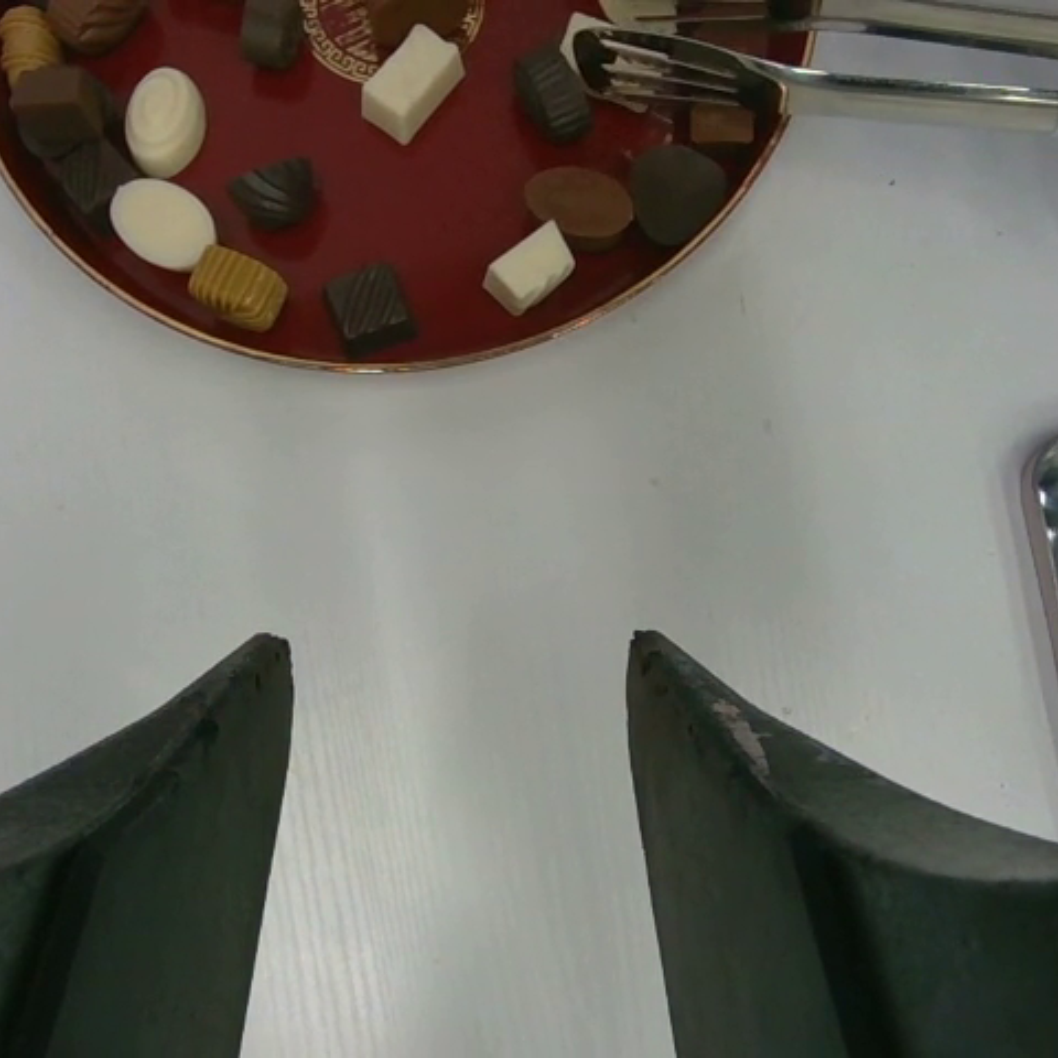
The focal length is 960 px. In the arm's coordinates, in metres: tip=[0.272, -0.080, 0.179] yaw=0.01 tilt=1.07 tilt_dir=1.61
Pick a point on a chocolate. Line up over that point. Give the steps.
Chocolate: pixel (366, 303)
Spot straight below the gripper: (484, 685)
Error right in the picture ≈ -0.038 m
Error up in the picture ≈ 0.124 m
Picture right, in the arm's axes = (cos(yaw), sin(yaw)) = (cos(0.01), sin(0.01)) = (1.000, 0.010)
Picture up, in the arm's axes = (-sin(yaw), cos(yaw)) = (-0.010, 1.000)
Move = error right × picture right + error up × picture up = -0.038 × (1.000, 0.010) + 0.124 × (-0.010, 1.000) = (-0.039, 0.124) m
New position = tip + move = (0.272, -0.080) + (-0.039, 0.124) = (0.233, 0.044) m
Distance to move = √((-0.039)² + 0.124²) = 0.130 m
Already lined up (within 0.02 m)? 0.130 ≥ 0.02, so no
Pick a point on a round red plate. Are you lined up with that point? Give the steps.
Round red plate: pixel (424, 199)
Spot straight below the gripper: (484, 685)
Error right in the picture ≈ -0.019 m
Error up in the picture ≈ 0.169 m
Picture right, in the arm's axes = (cos(yaw), sin(yaw)) = (cos(0.01), sin(0.01)) = (1.000, 0.010)
Picture up, in the arm's axes = (-sin(yaw), cos(yaw)) = (-0.010, 1.000)
Move = error right × picture right + error up × picture up = -0.019 × (1.000, 0.010) + 0.169 × (-0.010, 1.000) = (-0.021, 0.169) m
New position = tip + move = (0.272, -0.080) + (-0.021, 0.169) = (0.251, 0.089) m
Distance to move = √((-0.021)² + 0.169²) = 0.170 m
Lined up (within 0.02 m)? 0.170 ≥ 0.02, so no
